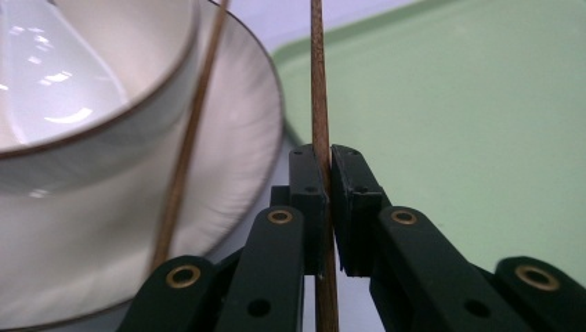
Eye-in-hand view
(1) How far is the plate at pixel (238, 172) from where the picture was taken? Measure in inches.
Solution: 5.8 in
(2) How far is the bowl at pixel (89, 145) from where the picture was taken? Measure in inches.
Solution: 3.2 in
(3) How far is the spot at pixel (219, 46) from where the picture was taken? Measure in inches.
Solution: 6.7 in
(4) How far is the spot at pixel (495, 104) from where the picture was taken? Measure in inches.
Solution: 8.5 in
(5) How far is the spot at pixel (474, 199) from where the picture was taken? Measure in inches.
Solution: 7.0 in
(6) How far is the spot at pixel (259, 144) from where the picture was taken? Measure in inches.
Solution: 5.8 in
